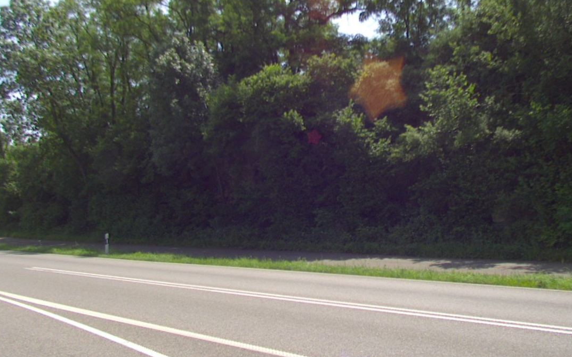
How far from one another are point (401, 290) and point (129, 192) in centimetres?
3116

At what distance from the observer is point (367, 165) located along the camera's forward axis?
2365cm

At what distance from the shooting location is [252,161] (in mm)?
32856

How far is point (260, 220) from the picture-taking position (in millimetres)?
28631

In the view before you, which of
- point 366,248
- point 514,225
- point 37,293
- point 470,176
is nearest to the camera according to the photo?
point 37,293

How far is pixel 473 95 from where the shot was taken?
2052 centimetres

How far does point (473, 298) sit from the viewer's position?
931 cm

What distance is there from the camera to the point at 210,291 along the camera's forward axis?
11.2 m

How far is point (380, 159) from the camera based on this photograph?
23.0 meters

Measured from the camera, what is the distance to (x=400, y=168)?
912 inches

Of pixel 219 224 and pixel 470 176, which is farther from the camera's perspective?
pixel 219 224

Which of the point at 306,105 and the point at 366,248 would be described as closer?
the point at 366,248

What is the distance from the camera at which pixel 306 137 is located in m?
25.2

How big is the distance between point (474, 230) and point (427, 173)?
500cm

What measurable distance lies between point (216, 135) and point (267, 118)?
9.42 ft

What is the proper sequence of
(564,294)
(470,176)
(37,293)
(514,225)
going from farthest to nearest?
(470,176) > (514,225) > (37,293) > (564,294)

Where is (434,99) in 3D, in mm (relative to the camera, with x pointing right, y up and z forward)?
(5823, 2992, 20828)

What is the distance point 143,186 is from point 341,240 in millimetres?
18085

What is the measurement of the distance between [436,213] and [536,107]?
220 inches

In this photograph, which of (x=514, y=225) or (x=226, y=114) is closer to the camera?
(x=514, y=225)

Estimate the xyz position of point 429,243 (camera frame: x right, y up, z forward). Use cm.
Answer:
(572, -254, 2091)

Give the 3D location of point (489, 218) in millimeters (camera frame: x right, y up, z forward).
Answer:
(7860, -1505, 20237)

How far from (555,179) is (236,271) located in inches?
446
